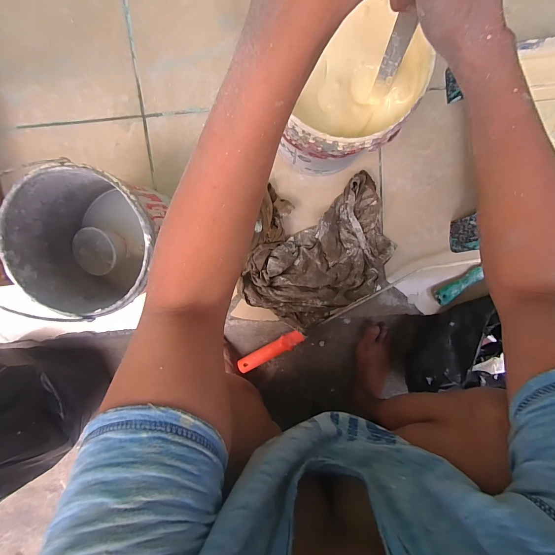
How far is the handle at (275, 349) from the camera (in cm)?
56.0
